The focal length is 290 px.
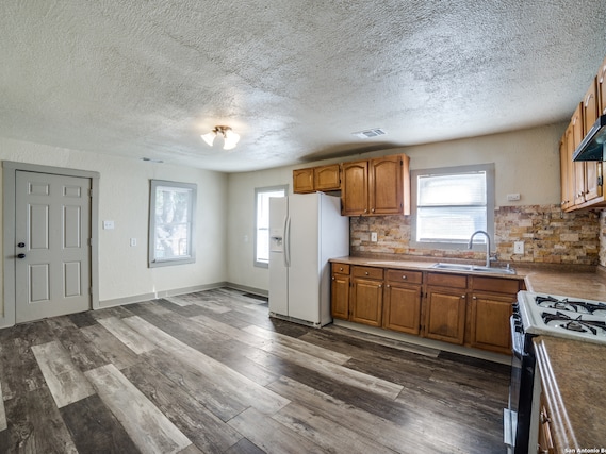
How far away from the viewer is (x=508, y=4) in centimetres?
138

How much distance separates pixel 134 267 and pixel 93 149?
1.96 meters

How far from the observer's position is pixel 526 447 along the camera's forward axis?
137 centimetres

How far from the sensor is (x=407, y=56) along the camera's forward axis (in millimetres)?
1843

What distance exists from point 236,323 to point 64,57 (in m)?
3.26

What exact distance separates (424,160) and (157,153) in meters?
3.95

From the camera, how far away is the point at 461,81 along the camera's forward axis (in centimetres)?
212

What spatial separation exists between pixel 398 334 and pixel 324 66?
2.96 metres

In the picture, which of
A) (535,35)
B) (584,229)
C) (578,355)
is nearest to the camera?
(578,355)

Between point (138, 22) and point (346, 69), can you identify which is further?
point (346, 69)

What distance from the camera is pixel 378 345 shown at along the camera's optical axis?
327 centimetres

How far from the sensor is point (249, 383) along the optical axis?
252 cm

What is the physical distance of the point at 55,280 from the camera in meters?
4.31

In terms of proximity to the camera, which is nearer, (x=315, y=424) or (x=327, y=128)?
(x=315, y=424)

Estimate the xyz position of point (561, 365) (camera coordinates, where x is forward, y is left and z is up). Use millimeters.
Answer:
(957, -894, -477)

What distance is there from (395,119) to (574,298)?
6.85ft

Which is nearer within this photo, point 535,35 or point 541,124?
point 535,35

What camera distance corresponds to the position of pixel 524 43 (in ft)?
5.43

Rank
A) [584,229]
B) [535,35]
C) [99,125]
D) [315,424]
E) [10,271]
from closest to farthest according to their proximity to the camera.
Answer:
[535,35] → [315,424] → [584,229] → [99,125] → [10,271]

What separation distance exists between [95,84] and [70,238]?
9.96 feet

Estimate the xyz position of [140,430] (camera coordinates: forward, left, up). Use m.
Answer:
(1.97, 1.08, -1.35)

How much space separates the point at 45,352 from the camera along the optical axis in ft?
10.3

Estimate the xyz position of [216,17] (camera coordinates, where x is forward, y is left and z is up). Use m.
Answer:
(1.56, 0.46, 1.12)
